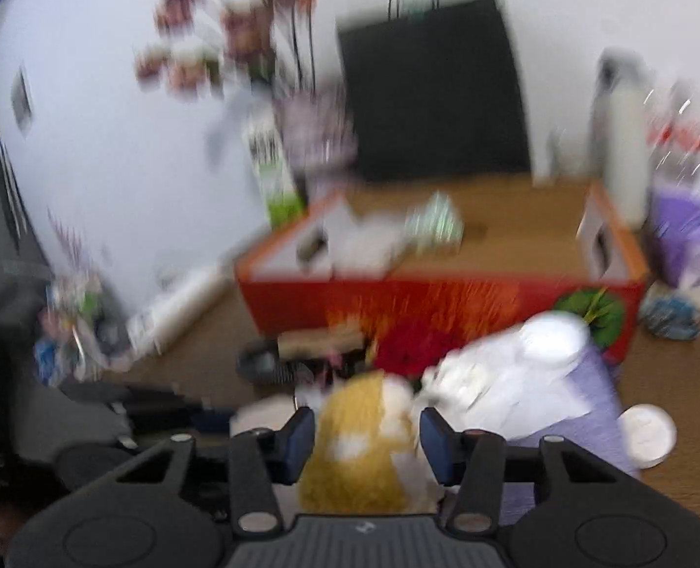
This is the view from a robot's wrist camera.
The actual distance between the point at (621, 445) and the point at (574, 101) is close to 530 mm.
The camera is separated from the point at (574, 101) by 438 mm.
Between the point at (99, 198) and the point at (621, 445), the lens is nearest to the point at (621, 445).
